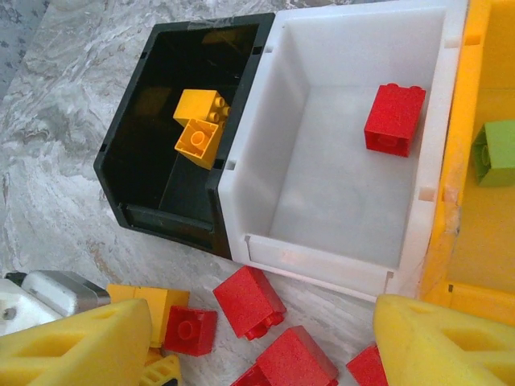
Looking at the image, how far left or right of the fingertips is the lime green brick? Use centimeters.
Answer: right 14.1 cm
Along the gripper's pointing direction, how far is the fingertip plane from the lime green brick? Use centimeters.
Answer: approx. 11.1 cm
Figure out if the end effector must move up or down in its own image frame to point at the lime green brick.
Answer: up
